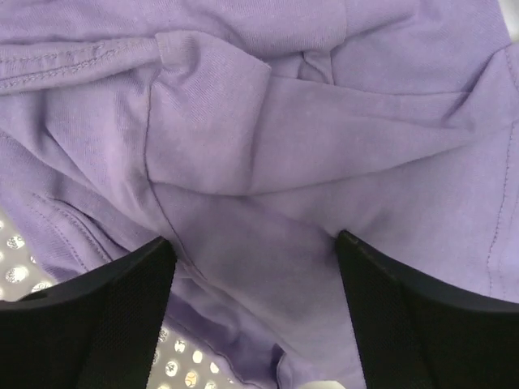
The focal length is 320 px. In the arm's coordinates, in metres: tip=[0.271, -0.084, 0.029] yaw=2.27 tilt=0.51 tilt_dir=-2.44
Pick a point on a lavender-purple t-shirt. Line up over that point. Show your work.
Lavender-purple t-shirt: at (324, 138)
Spot straight below the gripper: (256, 238)
Gap right in the image ≈ 0.028 m
Gap up in the image ≈ 0.047 m
Image right, in the arm's axes = (cos(yaw), sin(yaw)) = (cos(2.27), sin(2.27)) = (-0.644, 0.765)
Image up, in the arm's axes = (-sin(yaw), cos(yaw)) = (-0.765, -0.644)
Move = gap right * image right + gap up * image up = 0.028 * (-0.644, 0.765) + 0.047 * (-0.765, -0.644) = (-0.054, -0.009) m
New position = tip + move = (0.271, -0.084) + (-0.054, -0.009) = (0.217, -0.093) m
Length of the move = sqrt((-0.054)^2 + (-0.009)^2) = 0.055 m
Already lined up (within 0.02 m)? 0.055 >= 0.02, so no
